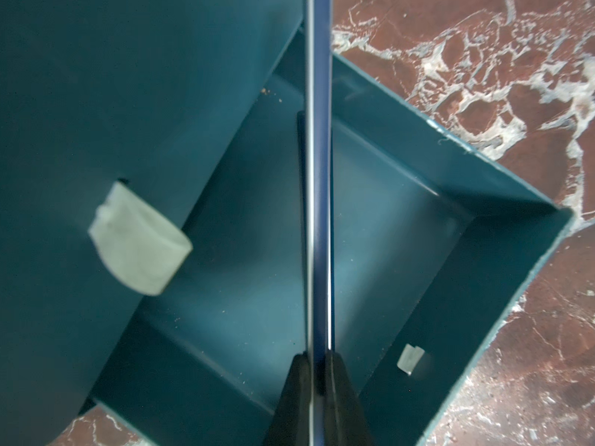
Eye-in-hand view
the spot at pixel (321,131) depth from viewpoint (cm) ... 6.6
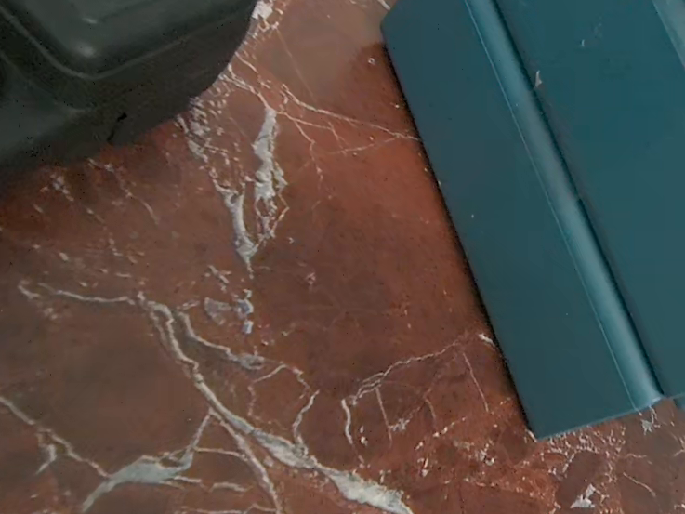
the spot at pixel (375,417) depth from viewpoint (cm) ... 25.1
